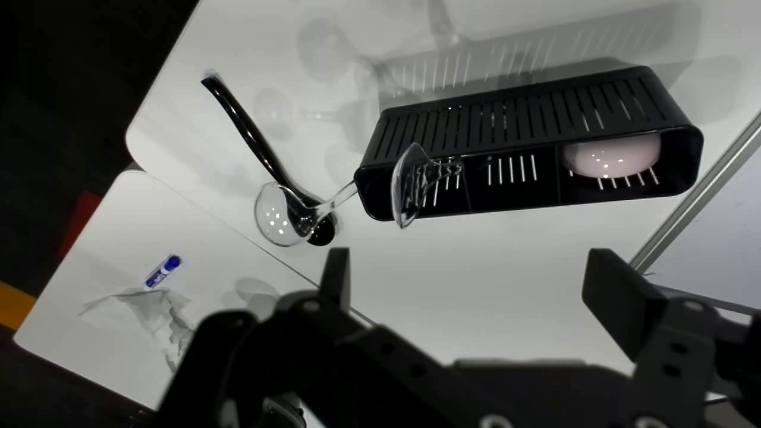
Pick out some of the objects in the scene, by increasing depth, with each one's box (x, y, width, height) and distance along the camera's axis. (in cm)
clear wine glass: [391, 143, 72, 86], 32.5 cm
black slotted plastic rack: [354, 67, 349, 154], 34.2 cm
black spoon: [201, 75, 136, 171], 57.9 cm
blue marker: [145, 254, 37, 35], 72.5 cm

